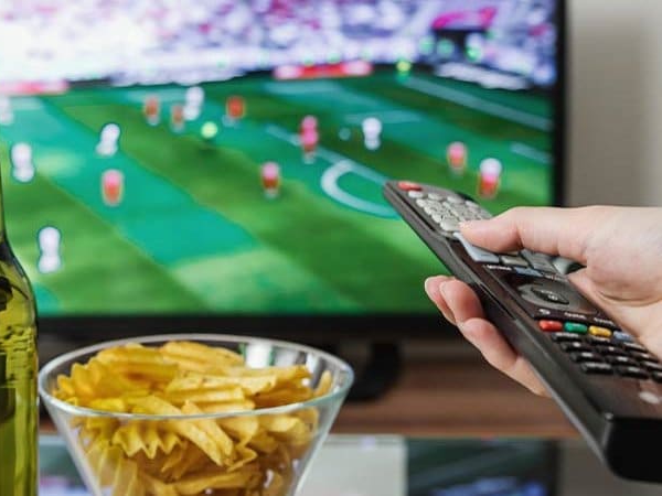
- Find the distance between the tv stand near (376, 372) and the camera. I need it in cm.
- 162.1 cm
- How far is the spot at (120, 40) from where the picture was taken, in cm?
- 159.5 cm
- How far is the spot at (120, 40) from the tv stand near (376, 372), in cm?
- 40.3 cm
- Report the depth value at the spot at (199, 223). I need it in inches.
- 63.3 in
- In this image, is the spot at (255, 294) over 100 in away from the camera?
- no
